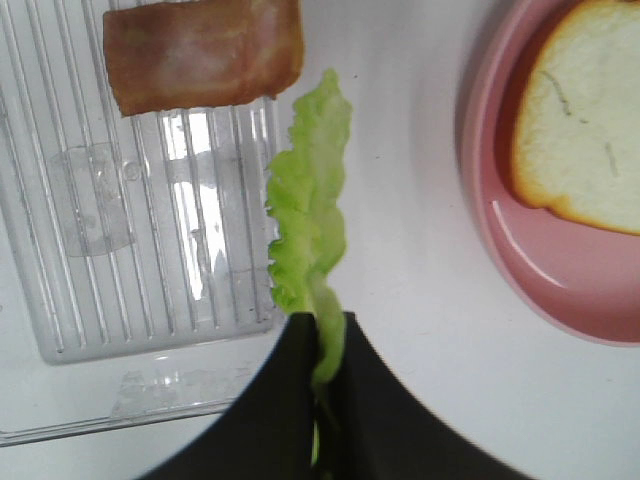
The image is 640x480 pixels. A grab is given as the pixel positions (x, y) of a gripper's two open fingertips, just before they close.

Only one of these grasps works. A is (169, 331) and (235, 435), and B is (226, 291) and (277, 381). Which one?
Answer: A

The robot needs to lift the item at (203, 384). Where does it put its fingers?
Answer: [[114, 450], [169, 344]]

